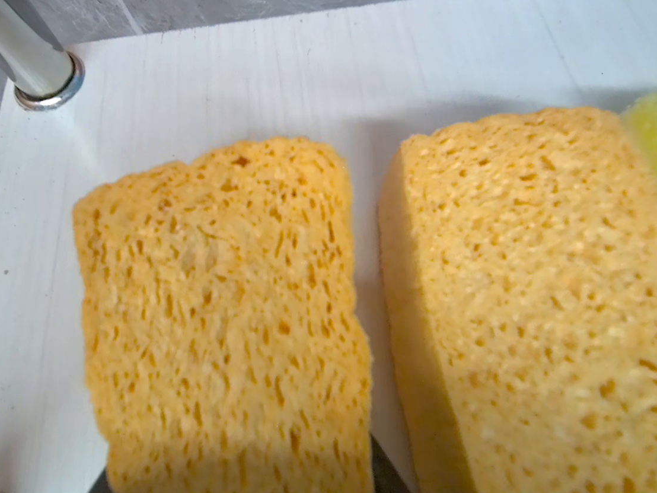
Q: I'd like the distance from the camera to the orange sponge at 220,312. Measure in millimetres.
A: 71 mm
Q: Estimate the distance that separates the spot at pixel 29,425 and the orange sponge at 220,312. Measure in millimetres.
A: 90 mm
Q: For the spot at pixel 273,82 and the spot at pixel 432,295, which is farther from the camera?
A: the spot at pixel 273,82
